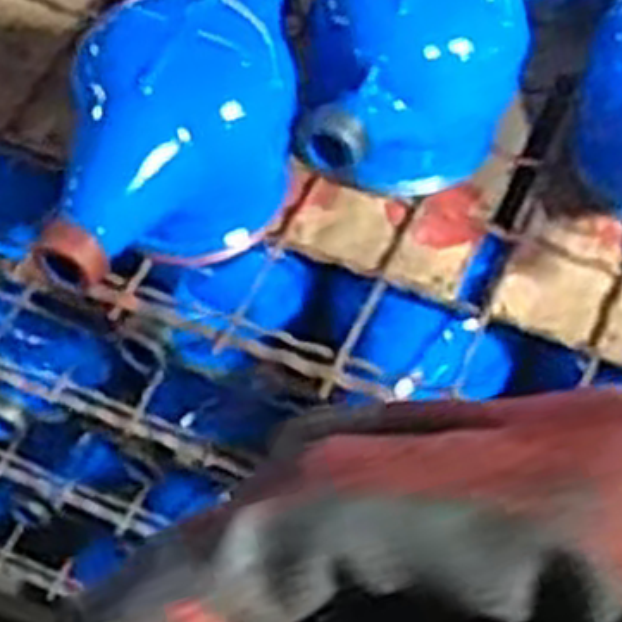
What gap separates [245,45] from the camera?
49.2 centimetres

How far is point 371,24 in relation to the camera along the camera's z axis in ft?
1.668

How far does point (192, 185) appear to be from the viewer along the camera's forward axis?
0.488m

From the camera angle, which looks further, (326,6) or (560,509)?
(326,6)

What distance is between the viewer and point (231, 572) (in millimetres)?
186

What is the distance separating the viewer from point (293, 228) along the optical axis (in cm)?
55.0

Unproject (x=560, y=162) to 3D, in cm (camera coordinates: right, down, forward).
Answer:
(10.4, -6.1, 58.0)

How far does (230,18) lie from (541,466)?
34.5 cm

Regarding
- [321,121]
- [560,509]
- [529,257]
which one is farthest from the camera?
[529,257]

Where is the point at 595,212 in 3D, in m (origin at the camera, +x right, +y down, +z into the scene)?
(0.117, -0.040, 0.576)

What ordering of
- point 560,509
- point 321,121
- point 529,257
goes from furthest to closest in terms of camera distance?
1. point 529,257
2. point 321,121
3. point 560,509

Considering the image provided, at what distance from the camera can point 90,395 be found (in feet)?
1.949

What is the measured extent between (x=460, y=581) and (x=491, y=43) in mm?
377

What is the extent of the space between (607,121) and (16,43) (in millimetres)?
258

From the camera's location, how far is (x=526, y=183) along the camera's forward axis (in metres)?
0.580

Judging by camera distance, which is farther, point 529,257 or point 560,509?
point 529,257

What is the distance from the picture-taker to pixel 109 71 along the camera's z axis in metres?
0.489

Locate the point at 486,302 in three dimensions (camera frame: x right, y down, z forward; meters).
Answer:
(0.068, -0.003, 0.537)

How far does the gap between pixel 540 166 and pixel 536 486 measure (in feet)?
1.359

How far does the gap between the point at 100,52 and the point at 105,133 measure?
4.0 cm

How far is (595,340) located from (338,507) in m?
0.358

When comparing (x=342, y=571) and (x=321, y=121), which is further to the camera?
(x=321, y=121)

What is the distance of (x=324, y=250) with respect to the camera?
0.545 meters
